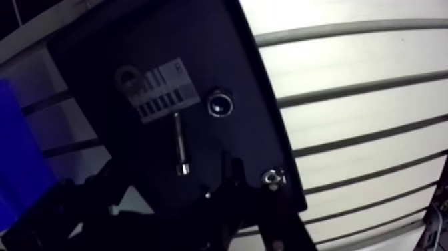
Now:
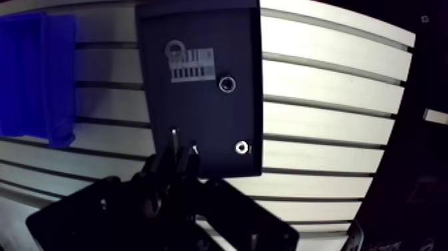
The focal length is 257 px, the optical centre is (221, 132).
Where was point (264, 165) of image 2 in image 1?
[305, 188]
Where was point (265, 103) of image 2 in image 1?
[284, 110]
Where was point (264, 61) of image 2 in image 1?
[265, 50]
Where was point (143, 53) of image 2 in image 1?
[87, 101]
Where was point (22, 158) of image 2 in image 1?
hidden
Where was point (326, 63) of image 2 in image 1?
[359, 22]
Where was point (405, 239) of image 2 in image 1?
out of view
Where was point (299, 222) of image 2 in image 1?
[366, 229]
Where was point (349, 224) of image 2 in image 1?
[424, 211]
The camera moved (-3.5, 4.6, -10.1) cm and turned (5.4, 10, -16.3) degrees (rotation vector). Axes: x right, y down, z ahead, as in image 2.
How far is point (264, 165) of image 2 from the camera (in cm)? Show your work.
In image 1: (305, 188)
Lens distortion: too large to triangulate
Estimated depth ~ 34.0 cm
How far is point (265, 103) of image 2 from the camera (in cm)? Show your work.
In image 1: (284, 110)
Lens distortion: small
Without the rotation = (284, 110) rotated by (-5.4, -10, 16.3) degrees = (239, 146)
Disparity in y = 146 - 103 = 43 px
Pixels from centre = 146 - 132 = 14 px
Depth = (focal length * move down - pixels from centre * move ahead) / disparity = (257 * 4.6 - 14 * (-10.1)) / 43 = (1182.2 - (-141.4)) / 43 = 1323.6 / 43 = 30.8 cm
